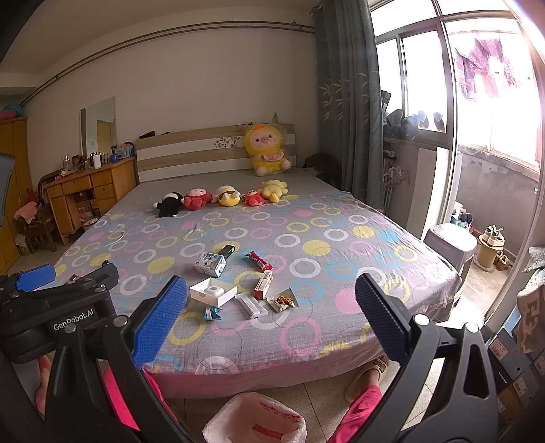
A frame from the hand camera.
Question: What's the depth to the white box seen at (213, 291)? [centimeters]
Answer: 52.7

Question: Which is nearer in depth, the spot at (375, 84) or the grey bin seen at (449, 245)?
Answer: grey bin seen at (449, 245)

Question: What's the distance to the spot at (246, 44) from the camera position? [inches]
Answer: 68.2

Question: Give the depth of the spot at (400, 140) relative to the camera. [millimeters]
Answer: 1241

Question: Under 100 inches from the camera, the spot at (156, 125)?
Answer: Yep

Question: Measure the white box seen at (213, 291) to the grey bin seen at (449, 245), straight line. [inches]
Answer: 40.6

